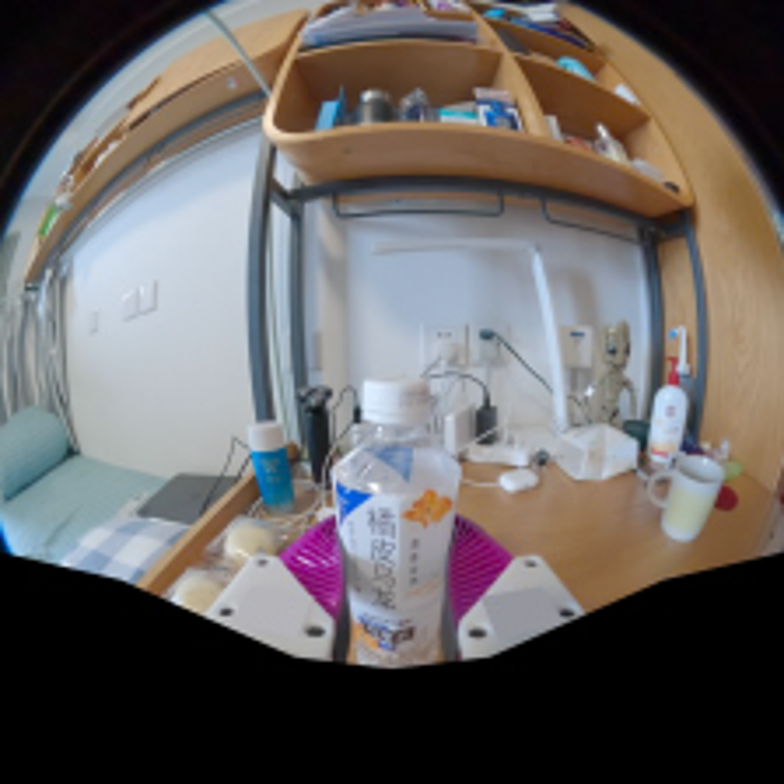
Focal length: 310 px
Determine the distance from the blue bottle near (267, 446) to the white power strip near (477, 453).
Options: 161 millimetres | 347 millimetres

347 millimetres

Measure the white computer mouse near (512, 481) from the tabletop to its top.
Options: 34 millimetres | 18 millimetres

18 millimetres

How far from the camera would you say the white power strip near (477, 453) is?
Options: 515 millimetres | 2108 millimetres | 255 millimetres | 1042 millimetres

515 millimetres

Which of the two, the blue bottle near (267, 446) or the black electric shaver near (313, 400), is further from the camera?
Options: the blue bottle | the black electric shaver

the black electric shaver

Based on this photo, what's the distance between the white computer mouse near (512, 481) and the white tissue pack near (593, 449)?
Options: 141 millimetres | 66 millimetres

141 millimetres

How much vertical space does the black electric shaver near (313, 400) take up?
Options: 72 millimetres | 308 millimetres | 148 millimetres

148 millimetres

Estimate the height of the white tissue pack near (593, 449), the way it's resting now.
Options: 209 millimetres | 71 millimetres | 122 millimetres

71 millimetres

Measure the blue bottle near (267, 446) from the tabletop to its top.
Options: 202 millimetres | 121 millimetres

121 millimetres

